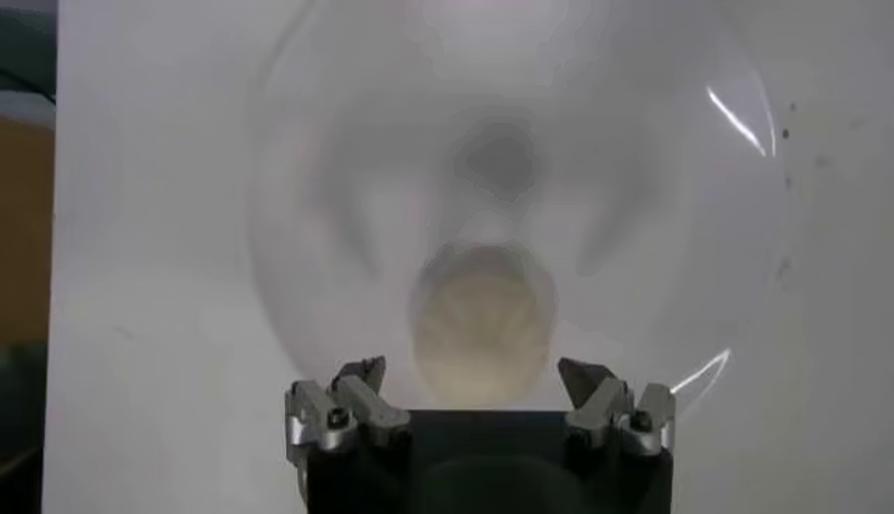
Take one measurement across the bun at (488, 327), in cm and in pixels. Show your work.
Physical size ≈ 8.5 cm
Endpoints: (415, 327), (549, 327)
Apparent size = 549 − 415 = 134 px
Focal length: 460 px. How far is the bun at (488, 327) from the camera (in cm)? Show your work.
Depth = focal length × physical size / apparent size = 460 × 8.5 / 134 = 29.2 cm
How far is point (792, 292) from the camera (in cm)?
30.9
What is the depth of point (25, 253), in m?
0.915
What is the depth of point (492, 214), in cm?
28.4
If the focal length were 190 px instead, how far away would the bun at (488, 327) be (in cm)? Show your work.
Depth = focal length × physical size / apparent size = 190 × 8.5 / 134 = 12.1 cm
